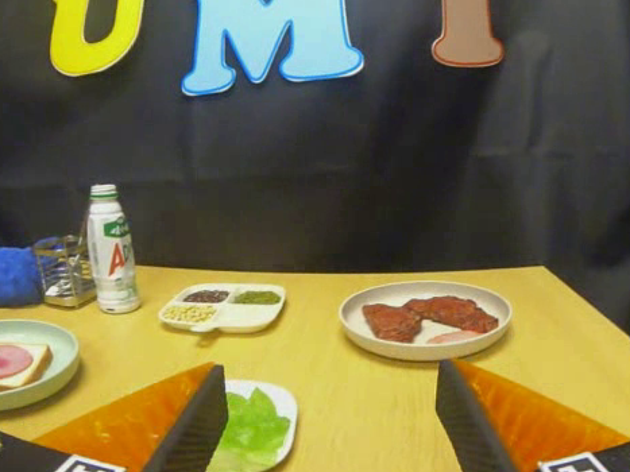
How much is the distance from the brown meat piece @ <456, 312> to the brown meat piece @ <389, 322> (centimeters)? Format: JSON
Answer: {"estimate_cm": 8.7}
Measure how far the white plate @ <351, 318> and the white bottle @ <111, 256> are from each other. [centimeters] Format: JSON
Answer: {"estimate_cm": 34.2}
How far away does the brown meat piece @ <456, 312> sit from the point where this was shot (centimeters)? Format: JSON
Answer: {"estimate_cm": 50.8}
